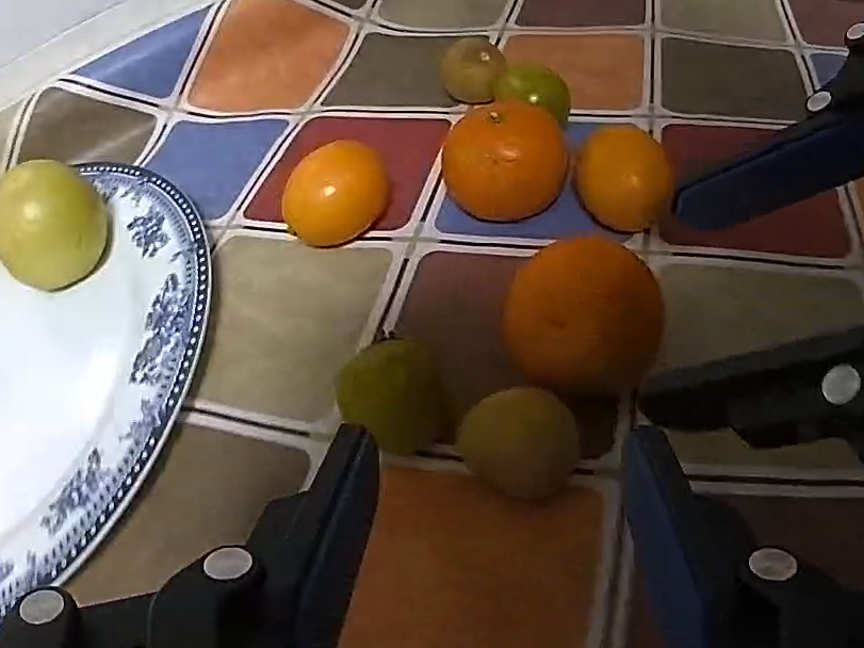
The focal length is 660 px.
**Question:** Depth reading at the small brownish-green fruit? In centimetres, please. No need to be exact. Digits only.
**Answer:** 14

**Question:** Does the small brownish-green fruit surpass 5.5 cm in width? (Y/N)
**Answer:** N

